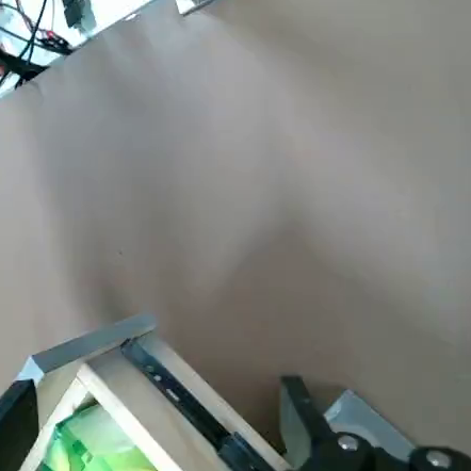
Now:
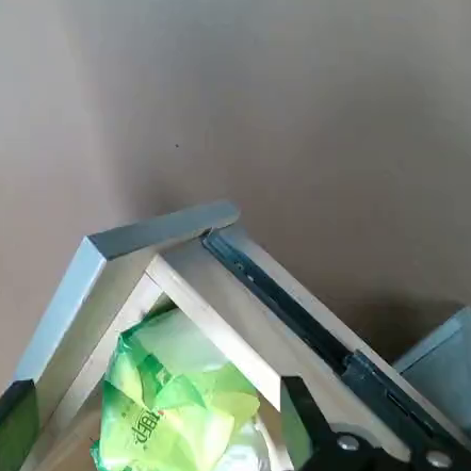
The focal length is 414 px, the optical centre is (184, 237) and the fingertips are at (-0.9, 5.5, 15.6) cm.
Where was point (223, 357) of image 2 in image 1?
[131, 442]
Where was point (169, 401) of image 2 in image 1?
out of view
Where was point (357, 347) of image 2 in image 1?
[236, 430]
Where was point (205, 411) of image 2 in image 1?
out of view
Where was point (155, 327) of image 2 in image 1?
[81, 419]
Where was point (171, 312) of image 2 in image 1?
[95, 406]
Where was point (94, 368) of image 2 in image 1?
[36, 453]
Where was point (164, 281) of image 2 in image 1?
[89, 384]
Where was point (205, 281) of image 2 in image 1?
[121, 384]
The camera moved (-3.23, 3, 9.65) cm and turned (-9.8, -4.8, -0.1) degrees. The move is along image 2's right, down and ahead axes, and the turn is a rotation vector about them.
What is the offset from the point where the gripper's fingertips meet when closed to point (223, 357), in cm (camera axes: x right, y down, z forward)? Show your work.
Same point in image 1: (131, 442)
Lens distortion: small
With the camera's turn undone = (131, 442) rotated by (9.8, 4.8, 0.1) degrees = (168, 359)
Shift in x = 168 - 223 = -55 px
Pixels from centre = 168 - 184 = -16 px
Depth = (focal length * move right - pixels from centre * move ahead) / shift = (414 * (-3.23) - (-16) * 9.65) / (-55) = (-1337.22 - (-154.4)) / (-55) = -1182.82 / (-55) = 21.5 cm
Right of the camera = (x - centre x) * depth / focal length = (223 - 184) * 21.5 / 414 = 2.0 cm
Down from the camera = (y - centre y) * depth / focal length = (357 - 237) * 21.5 / 414 = 6.2 cm
From the fingertips = (right, down, depth) - fingertips = (2.0, 6.2, 21.5) - (-0.9, 5.5, 15.6) = (2.9, 0.7, 5.9) cm
If I closed now, would that point be between the fingertips? no
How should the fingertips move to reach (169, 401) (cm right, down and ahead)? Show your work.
Same point in image 1: out of view, so can't triangulate
Depth: about 21.5 cm
Right of the camera = (x - centre x) * depth / focal length = (169 - 184) * 21.5 / 414 = -0.8 cm
Down from the camera = (y - centre y) * depth / focal length = (401 - 237) * 21.5 / 414 = 8.5 cm
From the fingertips = (right, down, depth) - fingertips = (-0.8, 8.5, 21.5) - (-0.9, 5.5, 15.6) = (0.1, 3.0, 5.9) cm
If I closed now, would that point be between the fingertips? no
